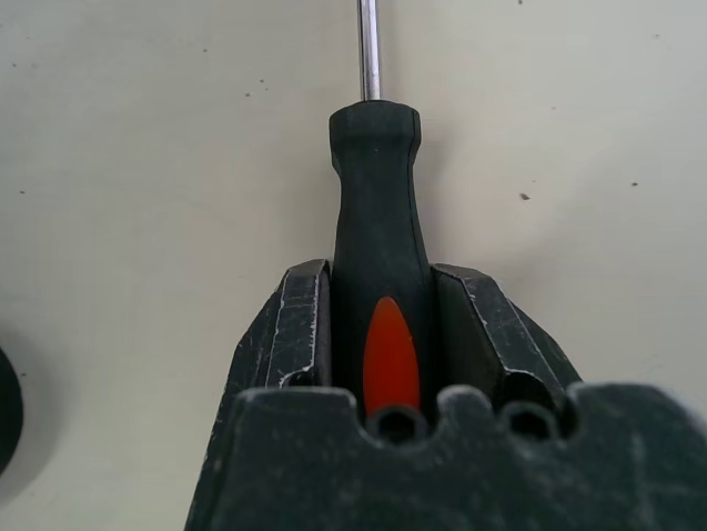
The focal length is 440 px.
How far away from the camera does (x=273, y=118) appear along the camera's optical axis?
0.110 metres

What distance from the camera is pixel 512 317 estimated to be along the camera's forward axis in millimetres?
73

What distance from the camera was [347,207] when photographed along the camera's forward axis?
0.321 feet

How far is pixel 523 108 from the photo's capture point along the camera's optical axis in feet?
0.367

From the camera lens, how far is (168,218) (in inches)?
4.21

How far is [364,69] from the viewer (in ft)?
0.352

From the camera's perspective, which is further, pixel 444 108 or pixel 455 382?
pixel 444 108

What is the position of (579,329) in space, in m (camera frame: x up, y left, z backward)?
(-0.015, -0.053, -0.103)

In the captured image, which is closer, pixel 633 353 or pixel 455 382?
pixel 455 382

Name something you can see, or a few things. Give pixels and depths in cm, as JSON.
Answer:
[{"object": "black-and-orange-handled screwdriver", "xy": [376, 222], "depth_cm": 9.4}]

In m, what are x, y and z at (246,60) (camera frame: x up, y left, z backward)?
(0.053, 0.028, -0.113)

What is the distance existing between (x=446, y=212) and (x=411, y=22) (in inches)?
2.03

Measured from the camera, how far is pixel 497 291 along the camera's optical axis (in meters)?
0.081

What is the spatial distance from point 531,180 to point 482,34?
0.041 meters

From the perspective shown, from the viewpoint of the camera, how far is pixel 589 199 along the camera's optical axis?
0.359 ft

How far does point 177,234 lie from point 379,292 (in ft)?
0.174

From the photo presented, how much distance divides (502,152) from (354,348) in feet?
0.205
